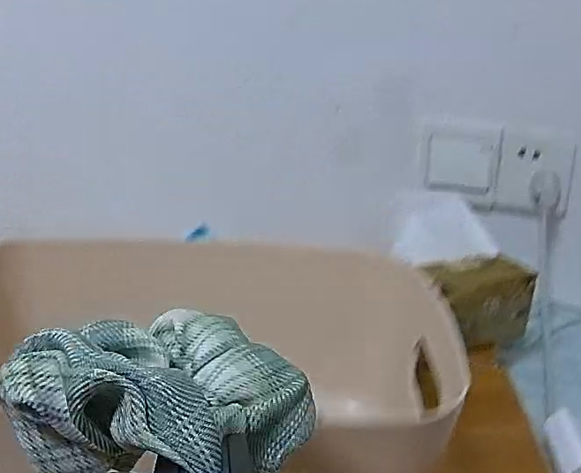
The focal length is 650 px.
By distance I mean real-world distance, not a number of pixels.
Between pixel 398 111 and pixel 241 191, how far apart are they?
188 mm

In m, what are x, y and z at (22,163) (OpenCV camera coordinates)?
(-0.304, -0.089, 0.710)

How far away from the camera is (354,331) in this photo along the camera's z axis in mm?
448

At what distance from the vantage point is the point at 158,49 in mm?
666

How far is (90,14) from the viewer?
65.5 centimetres

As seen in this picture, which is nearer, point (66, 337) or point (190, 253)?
point (66, 337)

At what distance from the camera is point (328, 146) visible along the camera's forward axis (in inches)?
27.12

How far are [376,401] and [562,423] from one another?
0.188 meters

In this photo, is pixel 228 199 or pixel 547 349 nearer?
pixel 547 349

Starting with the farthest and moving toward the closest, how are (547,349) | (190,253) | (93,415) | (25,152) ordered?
(25,152) → (547,349) → (190,253) → (93,415)

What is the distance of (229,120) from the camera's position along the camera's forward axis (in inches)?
27.00

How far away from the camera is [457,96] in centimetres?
66.5

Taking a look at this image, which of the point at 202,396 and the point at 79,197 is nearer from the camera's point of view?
the point at 202,396

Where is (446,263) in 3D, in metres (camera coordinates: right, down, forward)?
(0.138, 0.022, 0.571)

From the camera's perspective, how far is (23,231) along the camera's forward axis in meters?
0.736

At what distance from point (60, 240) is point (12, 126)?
33.2 cm

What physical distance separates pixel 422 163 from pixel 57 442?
607 mm

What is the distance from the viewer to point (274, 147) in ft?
2.271

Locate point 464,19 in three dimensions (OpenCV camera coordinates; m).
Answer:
(0.182, -0.224, 0.639)

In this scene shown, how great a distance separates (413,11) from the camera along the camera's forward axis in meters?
0.640

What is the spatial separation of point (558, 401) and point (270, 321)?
30.8 cm

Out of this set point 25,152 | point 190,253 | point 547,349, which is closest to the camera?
point 190,253

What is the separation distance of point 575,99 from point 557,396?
0.310 meters
